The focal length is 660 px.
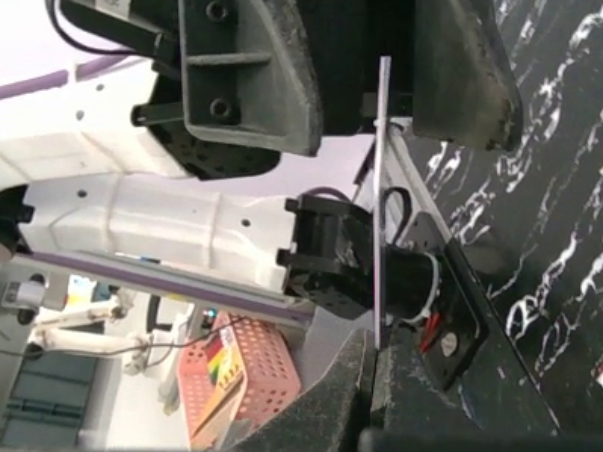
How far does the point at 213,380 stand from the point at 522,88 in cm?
65.4

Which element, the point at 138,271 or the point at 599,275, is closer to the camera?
the point at 599,275

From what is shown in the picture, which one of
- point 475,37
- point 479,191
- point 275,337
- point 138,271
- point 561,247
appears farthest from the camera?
point 275,337

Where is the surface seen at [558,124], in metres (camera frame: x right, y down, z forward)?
(0.195, -0.078, 0.478)

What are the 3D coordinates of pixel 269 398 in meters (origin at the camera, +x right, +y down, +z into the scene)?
(-0.038, 0.222, 0.851)

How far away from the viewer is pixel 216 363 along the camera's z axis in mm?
1013

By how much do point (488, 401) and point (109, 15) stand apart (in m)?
0.348

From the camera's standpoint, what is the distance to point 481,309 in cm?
50.7

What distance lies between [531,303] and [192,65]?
0.321 meters

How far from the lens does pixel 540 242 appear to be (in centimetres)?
45.7

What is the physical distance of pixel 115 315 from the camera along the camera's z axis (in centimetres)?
149.2

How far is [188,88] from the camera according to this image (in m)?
0.213

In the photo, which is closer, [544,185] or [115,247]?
[544,185]

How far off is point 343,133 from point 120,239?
12.65 inches

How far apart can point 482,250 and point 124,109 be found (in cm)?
29.9

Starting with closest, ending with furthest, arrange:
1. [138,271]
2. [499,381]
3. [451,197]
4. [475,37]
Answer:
[475,37]
[499,381]
[451,197]
[138,271]

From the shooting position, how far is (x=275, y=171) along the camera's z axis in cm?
85.5

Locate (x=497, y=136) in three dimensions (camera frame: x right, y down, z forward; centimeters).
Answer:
(5.3, -2.4, 17.3)

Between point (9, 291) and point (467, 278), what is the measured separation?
30.02 inches

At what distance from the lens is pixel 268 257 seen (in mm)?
520

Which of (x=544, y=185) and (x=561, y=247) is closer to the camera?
(x=561, y=247)

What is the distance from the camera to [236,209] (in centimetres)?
53.0

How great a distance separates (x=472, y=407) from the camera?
1.581ft
